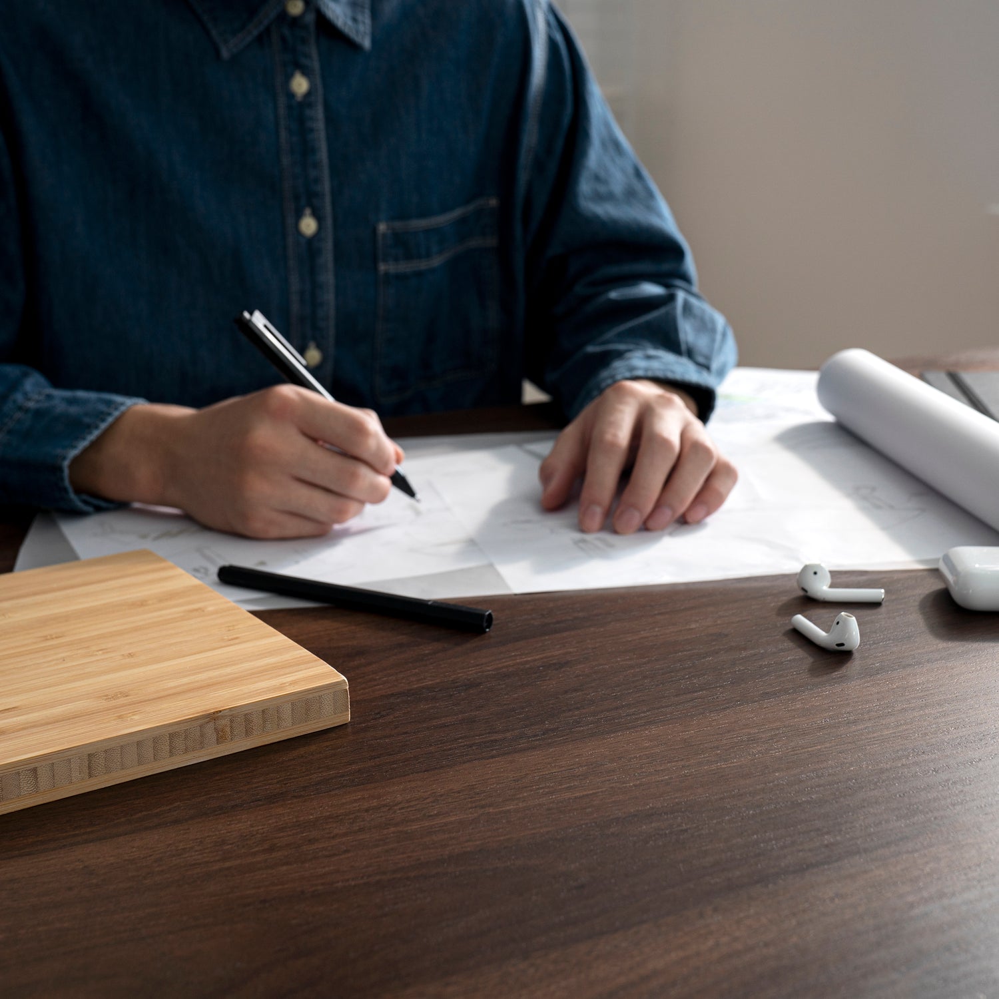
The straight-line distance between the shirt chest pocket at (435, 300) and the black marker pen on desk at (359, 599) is 455mm.
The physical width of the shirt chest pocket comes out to 90mm.
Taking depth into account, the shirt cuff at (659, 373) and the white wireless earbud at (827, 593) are 253mm apart.
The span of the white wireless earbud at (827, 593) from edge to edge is 14mm.
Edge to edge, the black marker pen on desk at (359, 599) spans 10mm.
